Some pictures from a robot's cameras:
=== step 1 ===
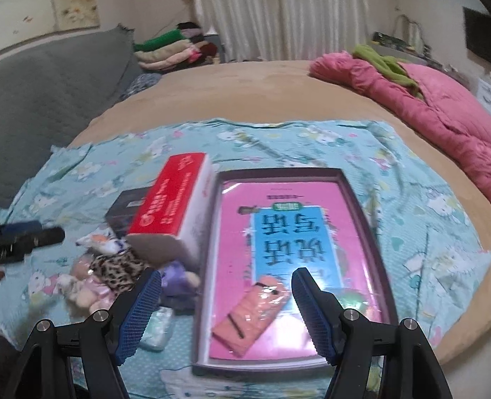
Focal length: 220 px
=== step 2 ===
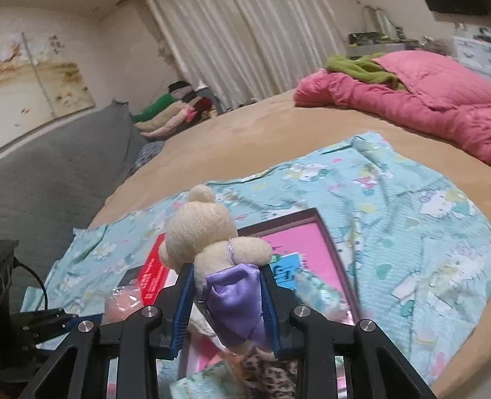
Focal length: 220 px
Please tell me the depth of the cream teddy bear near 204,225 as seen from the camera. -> I'd say 4.6 in.
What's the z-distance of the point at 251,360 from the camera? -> Close to 6.7 in.
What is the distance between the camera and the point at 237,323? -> I'd estimate 3.6 in.
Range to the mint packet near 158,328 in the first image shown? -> Approximately 7.8 in.
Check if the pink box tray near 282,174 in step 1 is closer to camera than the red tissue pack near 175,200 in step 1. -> No.
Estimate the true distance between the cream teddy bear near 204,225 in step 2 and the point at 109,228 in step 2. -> Roughly 30.9 in.
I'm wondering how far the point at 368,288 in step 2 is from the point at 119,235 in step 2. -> It's about 28.5 in.
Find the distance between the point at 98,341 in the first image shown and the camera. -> About 2.0 in.
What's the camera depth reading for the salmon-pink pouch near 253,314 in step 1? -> 8.2 in, roughly.
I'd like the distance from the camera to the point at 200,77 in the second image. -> About 96.0 in from the camera.
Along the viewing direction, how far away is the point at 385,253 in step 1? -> Its depth is about 10.3 in.
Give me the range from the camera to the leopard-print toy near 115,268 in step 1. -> About 8.3 in from the camera.
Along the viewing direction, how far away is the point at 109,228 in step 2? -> About 28.3 in.
